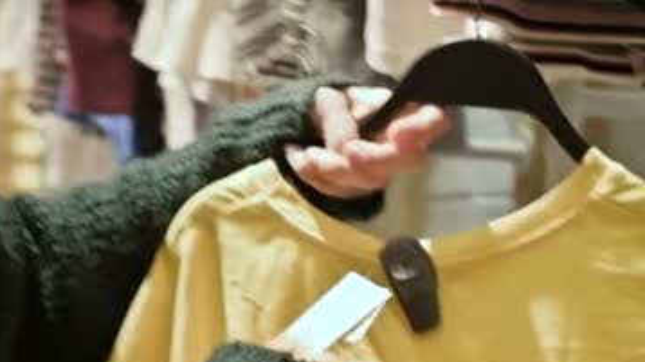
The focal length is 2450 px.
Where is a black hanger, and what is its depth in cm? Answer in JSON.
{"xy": [480, 89], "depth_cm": 164.6}
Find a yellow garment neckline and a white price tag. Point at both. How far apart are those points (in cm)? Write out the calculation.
Yellow garment neckline: pixel (454, 242), depth ≈ 166.0 cm
White price tag: pixel (339, 314), depth ≈ 159.2 cm
Difference in the image plane ≈ 9.8 cm
Depth difference = 166.0 - 159.2 = 6.8 cm
Total distance = sqrt(difference in the image plane^2 + depth difference^2) = sqrt(9.8^2 + 6.8^2) = 11.9 cm
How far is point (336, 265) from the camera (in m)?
1.697
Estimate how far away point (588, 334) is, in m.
1.638
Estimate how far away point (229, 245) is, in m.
1.709
